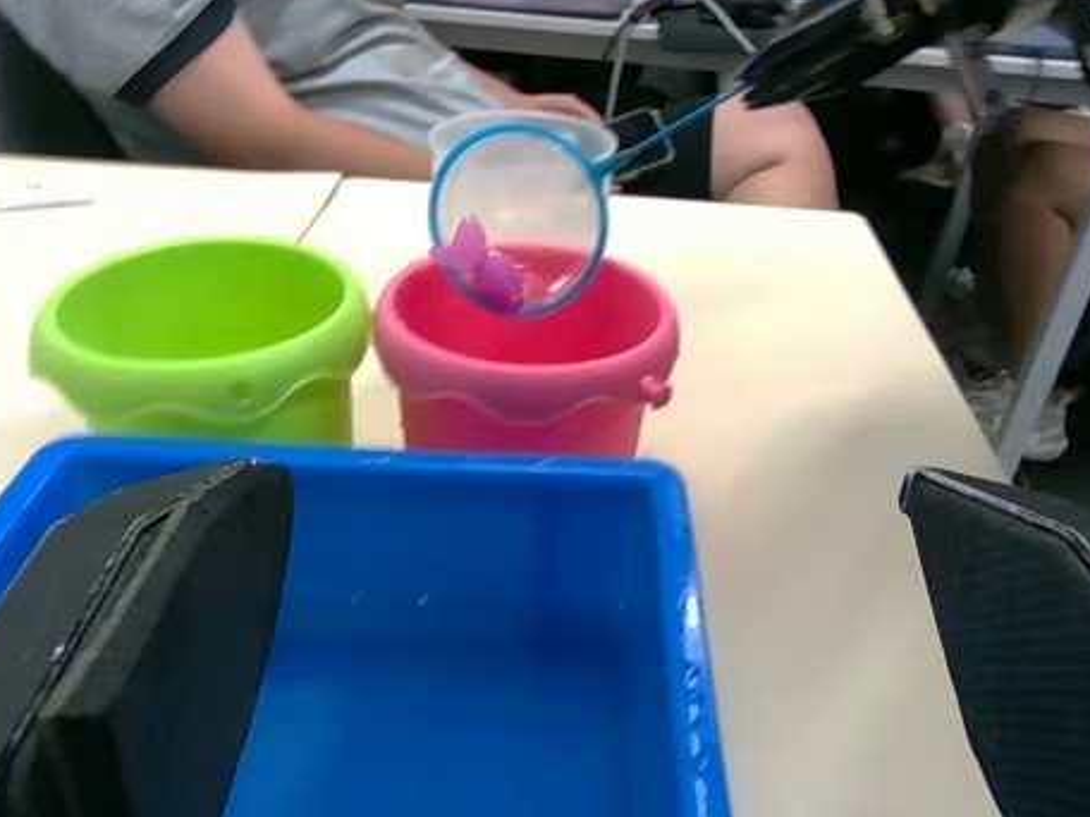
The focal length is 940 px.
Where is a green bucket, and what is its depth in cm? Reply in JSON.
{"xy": [216, 335], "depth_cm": 39.0}
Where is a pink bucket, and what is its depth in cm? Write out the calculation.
Pixel: (567, 378)
Endpoints: (381, 358), (675, 358)
Apparent size = 675 − 381 = 294 px
Actual size ≈ 10.3 cm
Depth = focal length × actual size ÷ apparent size = 940 × 10.3 ÷ 294 = 32.9 cm
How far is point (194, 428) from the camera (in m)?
0.310
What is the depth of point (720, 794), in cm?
19.6
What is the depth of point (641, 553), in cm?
27.7
